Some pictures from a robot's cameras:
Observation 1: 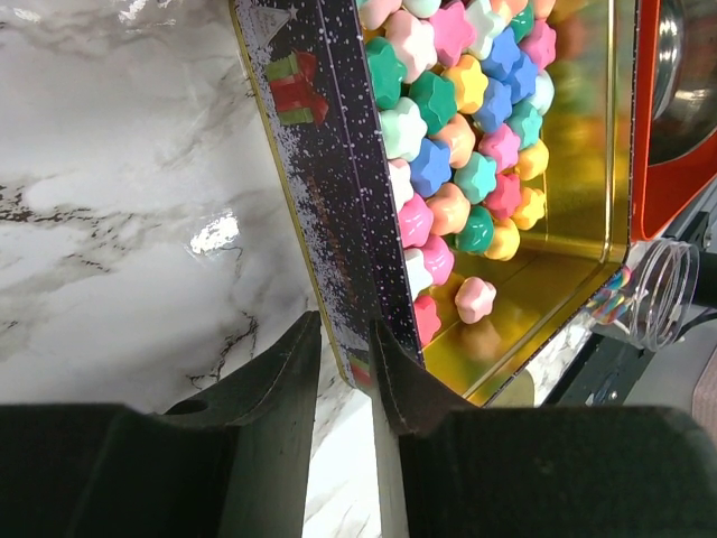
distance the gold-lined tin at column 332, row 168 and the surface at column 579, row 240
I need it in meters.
It's about 0.193 metres.

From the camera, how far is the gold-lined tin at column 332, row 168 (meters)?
It's about 0.131 metres away.

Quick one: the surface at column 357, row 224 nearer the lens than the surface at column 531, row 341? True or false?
true

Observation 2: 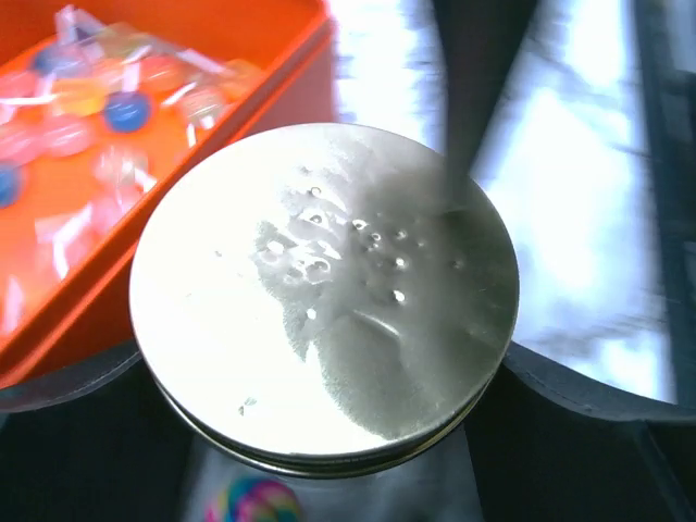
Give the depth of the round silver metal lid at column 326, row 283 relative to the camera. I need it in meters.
I'd say 0.085 metres.

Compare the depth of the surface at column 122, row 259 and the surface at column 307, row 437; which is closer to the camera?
That's the surface at column 307, row 437.

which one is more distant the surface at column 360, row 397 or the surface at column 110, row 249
The surface at column 110, row 249 lies farther out.

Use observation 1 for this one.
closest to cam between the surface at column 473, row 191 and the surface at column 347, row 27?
the surface at column 347, row 27

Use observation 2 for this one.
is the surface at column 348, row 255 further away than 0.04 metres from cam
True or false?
true

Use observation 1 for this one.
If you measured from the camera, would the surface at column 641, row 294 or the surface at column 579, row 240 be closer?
Looks like the surface at column 579, row 240.

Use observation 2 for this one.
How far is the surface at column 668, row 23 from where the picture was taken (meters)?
I'd estimate 0.265 metres.

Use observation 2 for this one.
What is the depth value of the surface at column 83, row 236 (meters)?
Estimated at 0.165 metres.

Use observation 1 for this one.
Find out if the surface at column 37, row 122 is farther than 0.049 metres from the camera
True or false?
true

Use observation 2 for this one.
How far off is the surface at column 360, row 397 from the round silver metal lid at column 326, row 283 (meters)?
Approximately 0.023 metres.

